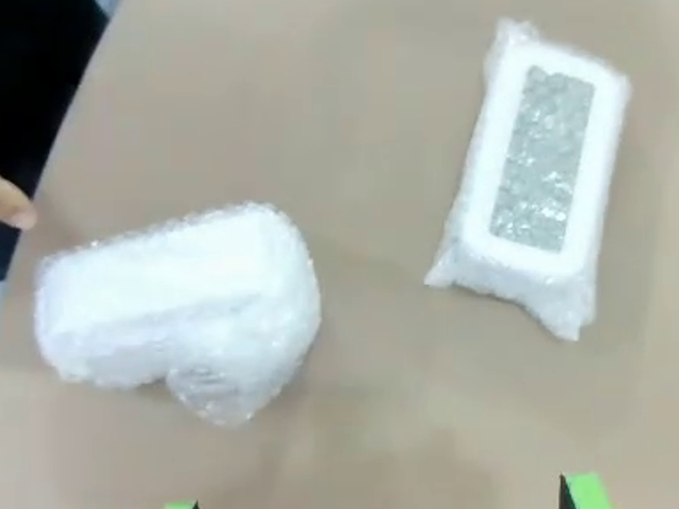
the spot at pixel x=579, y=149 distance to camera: 33.7 cm
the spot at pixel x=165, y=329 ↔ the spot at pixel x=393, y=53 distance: 24.5 cm
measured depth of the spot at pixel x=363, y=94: 42.1 cm
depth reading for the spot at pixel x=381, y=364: 37.1 cm
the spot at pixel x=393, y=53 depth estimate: 42.7 cm
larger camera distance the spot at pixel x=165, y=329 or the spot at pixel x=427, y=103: The spot at pixel x=427, y=103
